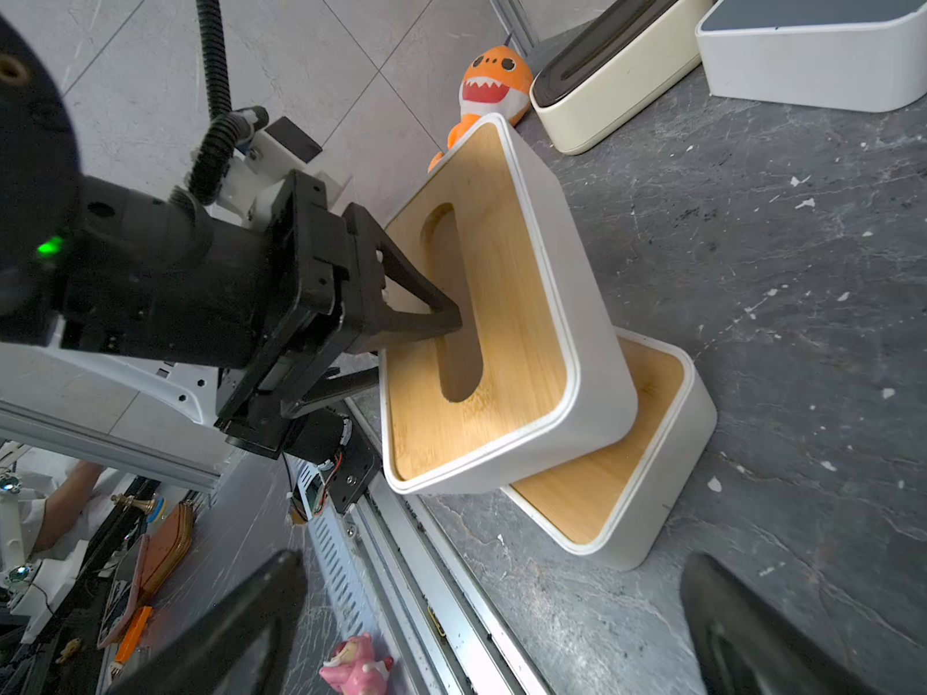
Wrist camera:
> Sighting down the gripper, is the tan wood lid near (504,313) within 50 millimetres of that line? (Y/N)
Y.
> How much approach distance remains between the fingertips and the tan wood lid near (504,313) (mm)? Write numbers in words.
One hundred one millimetres.
